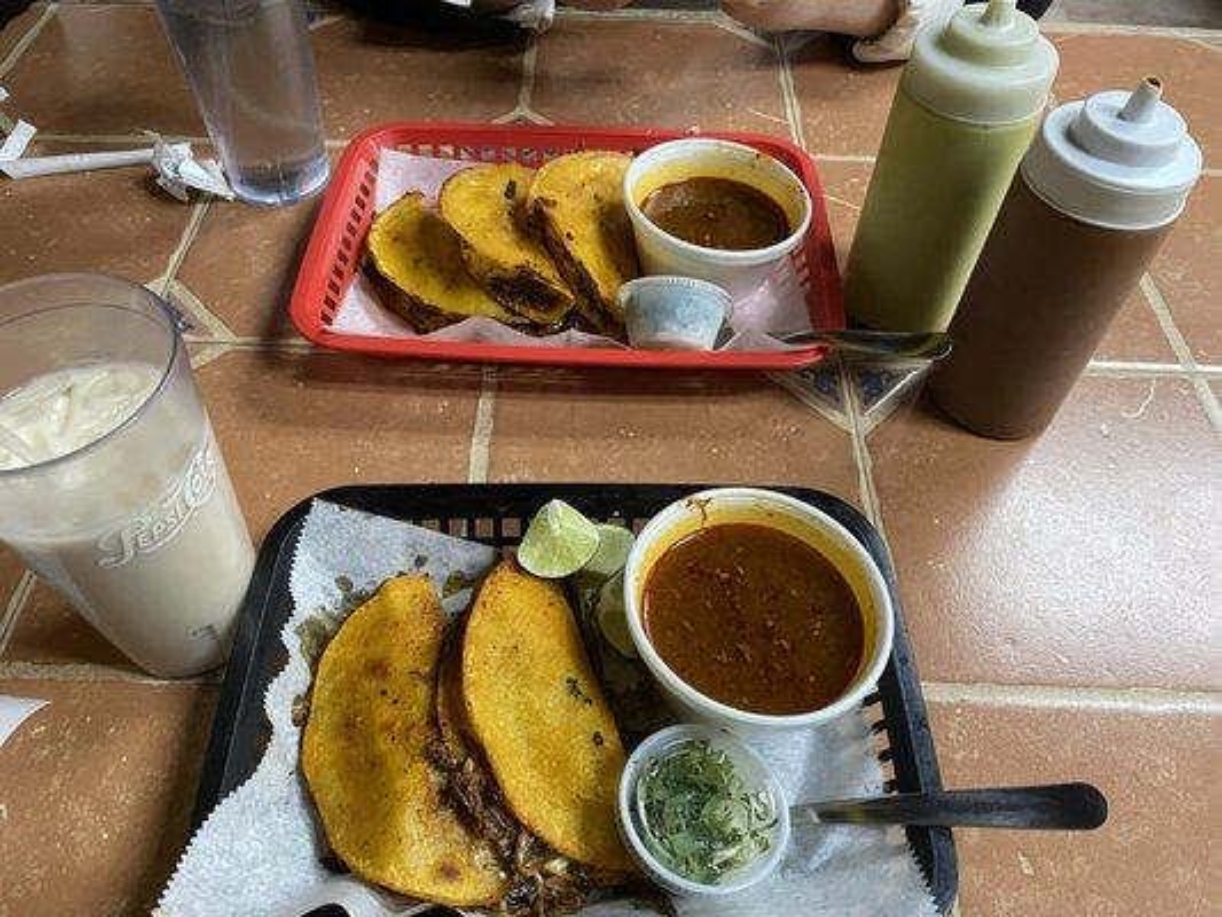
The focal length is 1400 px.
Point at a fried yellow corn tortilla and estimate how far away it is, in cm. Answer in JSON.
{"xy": [390, 755], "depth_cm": 53.6}
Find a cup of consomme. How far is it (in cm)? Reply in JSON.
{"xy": [757, 610], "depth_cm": 57.5}
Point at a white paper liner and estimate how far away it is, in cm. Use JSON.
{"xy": [427, 182], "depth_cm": 83.7}
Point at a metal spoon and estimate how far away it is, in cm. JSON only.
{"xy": [970, 808], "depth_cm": 49.1}
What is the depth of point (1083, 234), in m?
0.61
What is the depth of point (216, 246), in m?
0.80
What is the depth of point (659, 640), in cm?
55.9
